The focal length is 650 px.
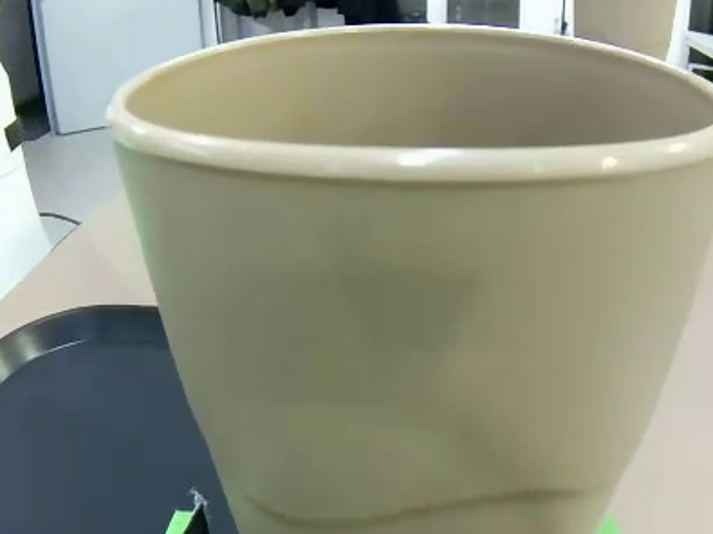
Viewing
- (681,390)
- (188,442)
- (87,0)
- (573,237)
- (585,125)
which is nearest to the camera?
(573,237)

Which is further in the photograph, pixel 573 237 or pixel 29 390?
pixel 29 390

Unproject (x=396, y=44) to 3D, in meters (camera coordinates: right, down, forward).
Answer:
(0.007, -0.039, 0.110)

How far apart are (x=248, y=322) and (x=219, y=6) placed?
12.994ft

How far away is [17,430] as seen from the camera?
25.4 cm

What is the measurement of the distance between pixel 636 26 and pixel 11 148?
54.1 cm

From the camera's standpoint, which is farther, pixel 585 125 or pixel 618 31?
pixel 618 31

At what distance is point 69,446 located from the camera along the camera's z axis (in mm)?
246

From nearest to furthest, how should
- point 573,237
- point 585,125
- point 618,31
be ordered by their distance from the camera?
point 573,237, point 585,125, point 618,31

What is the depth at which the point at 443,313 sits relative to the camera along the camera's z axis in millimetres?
57

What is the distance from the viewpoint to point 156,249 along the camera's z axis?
0.218 ft

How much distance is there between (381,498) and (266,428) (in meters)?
0.015

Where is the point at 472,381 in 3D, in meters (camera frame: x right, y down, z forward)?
(0.011, 0.011, 0.060)

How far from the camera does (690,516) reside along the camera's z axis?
204 millimetres

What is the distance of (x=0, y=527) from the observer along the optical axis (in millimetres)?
206

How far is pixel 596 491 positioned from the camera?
80 millimetres

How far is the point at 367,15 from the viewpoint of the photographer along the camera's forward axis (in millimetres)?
3302

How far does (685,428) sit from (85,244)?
1.242ft

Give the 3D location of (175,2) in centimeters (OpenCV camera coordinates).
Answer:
(-108.1, -160.9, 364.0)

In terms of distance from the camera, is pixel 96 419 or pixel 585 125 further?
pixel 96 419

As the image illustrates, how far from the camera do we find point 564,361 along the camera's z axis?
61 mm

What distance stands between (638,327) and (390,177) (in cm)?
3.2
